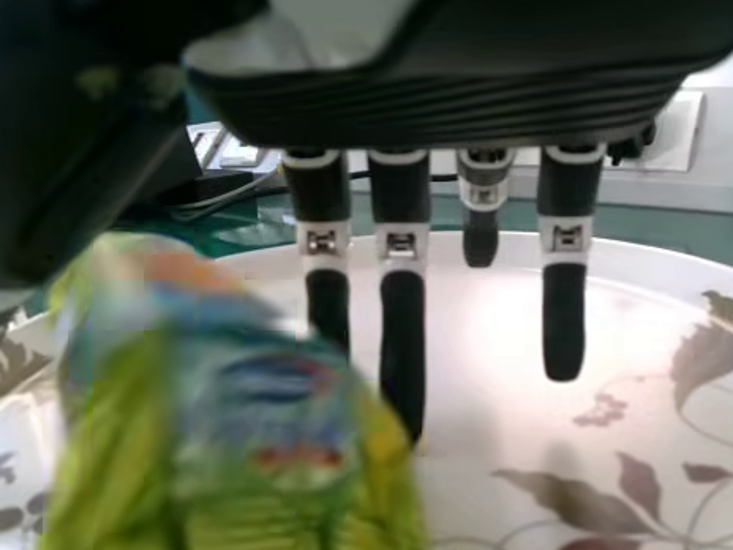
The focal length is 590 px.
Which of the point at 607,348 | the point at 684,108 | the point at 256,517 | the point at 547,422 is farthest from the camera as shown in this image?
the point at 684,108

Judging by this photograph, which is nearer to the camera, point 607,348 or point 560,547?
point 560,547

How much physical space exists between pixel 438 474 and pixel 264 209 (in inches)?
19.67

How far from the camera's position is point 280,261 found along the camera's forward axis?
0.30 meters

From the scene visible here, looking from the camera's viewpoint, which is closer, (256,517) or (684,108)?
(256,517)

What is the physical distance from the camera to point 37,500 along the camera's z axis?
0.421 ft

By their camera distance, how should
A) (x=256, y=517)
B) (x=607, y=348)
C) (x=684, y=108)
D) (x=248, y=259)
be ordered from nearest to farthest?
1. (x=256, y=517)
2. (x=607, y=348)
3. (x=248, y=259)
4. (x=684, y=108)

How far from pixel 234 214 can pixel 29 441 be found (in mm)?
448

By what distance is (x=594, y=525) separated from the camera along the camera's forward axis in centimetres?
10.3

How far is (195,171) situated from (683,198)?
497 mm

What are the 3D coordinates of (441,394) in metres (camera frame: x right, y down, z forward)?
(0.021, 0.034, 0.166)

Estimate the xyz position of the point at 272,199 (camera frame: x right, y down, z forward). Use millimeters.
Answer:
(-103, -81, 637)

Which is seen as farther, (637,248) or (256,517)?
(637,248)

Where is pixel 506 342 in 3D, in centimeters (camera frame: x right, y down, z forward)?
(4.7, 2.3, 19.5)

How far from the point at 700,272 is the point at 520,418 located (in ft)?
0.37

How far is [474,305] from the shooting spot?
229mm

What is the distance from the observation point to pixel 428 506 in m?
0.12

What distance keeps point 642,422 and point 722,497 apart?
0.111 feet

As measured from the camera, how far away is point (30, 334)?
0.723ft

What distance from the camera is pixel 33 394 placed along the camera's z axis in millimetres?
186

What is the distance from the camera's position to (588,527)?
0.10 metres

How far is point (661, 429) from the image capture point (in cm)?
12.9

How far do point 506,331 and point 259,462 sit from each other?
5.12 inches
